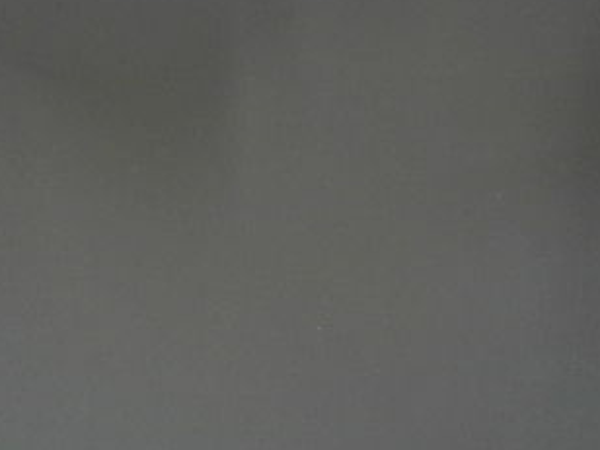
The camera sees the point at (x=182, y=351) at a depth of 39 centimetres.
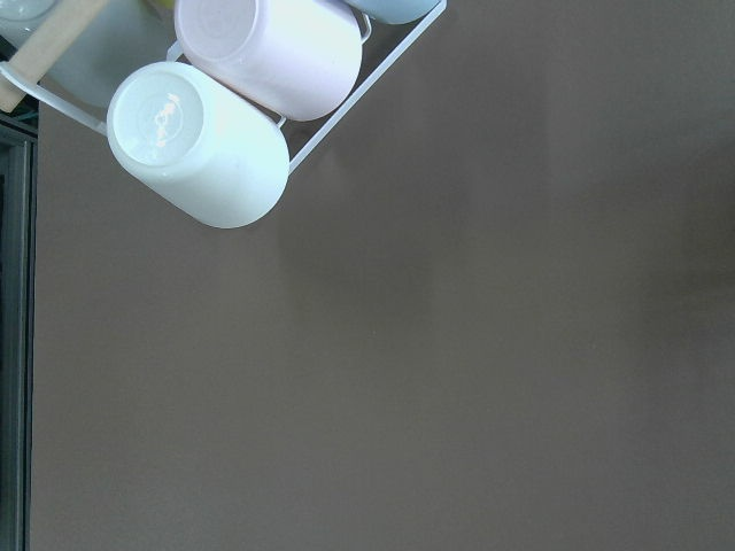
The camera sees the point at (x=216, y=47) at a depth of 25 centimetres.
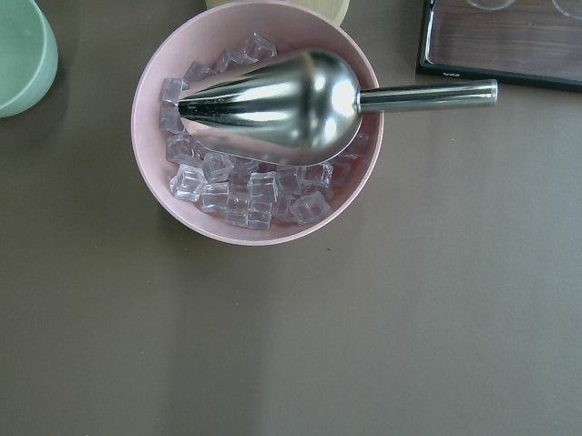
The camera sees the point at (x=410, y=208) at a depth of 41 centimetres.
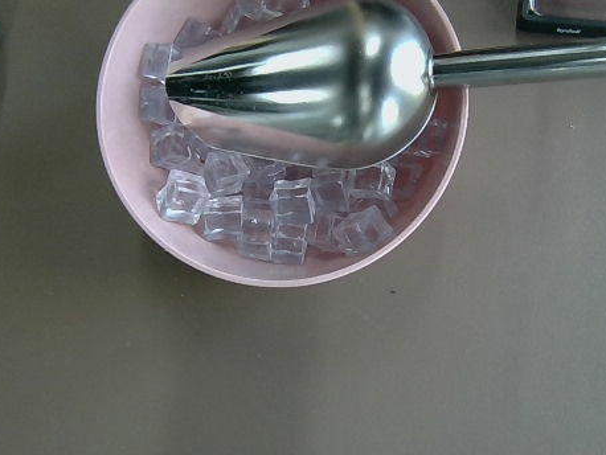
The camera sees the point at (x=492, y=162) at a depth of 40 centimetres.
